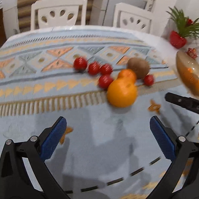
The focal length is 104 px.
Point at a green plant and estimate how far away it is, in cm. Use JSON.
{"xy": [183, 28], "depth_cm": 50.9}
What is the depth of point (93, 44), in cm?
32.0
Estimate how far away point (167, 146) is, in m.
0.07
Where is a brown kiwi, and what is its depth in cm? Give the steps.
Pixel: (138, 68)
Opposite edges: (130, 58), (146, 75)
Span in the image = sqrt((146 - 130)**2 + (75 - 58)**2) = 23 px
True span ~ 5.7 cm
Distance = focal length * true span / span in the image = 104 * 5.7 / 23 = 25.8 cm
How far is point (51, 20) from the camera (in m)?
0.47
